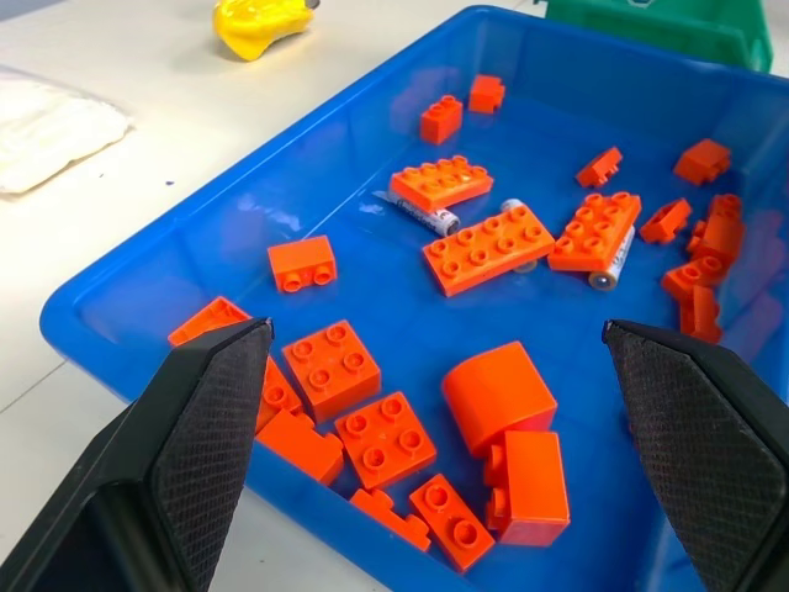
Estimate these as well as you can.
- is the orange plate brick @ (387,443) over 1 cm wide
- yes
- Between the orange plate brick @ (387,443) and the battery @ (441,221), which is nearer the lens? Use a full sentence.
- Checking the battery @ (441,221) against the orange plate brick @ (387,443), the one with less depth is the orange plate brick.
